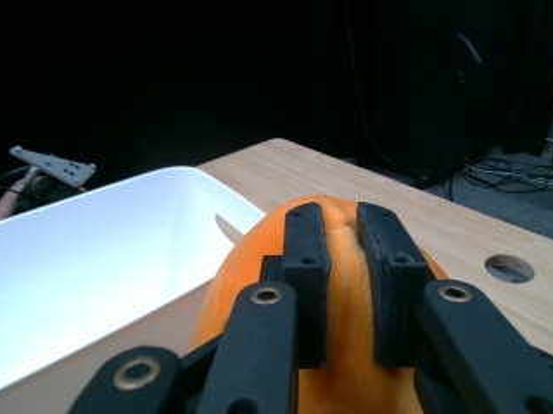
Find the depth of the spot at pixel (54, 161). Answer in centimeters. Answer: 44.8 cm.
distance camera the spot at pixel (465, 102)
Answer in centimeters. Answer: 163.3 cm.
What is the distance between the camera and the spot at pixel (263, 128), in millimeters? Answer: 1761 mm.
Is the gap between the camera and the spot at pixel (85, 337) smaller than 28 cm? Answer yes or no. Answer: No.
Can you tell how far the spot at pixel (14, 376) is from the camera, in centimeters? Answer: 34.3 cm.
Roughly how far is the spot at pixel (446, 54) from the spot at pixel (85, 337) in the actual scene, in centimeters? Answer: 154.6 cm.
